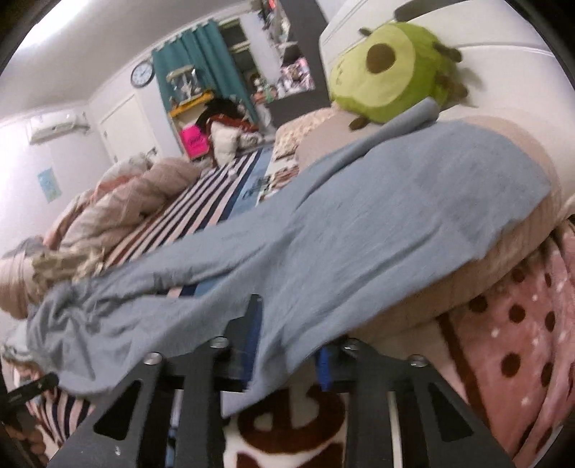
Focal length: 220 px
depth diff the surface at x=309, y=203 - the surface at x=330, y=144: -191 mm.
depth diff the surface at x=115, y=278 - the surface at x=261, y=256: 229 mm.
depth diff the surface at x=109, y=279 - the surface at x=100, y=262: -155 mm.
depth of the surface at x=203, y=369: 62 mm.
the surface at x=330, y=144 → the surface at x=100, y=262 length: 809 mm.
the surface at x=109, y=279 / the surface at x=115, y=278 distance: 28 mm.
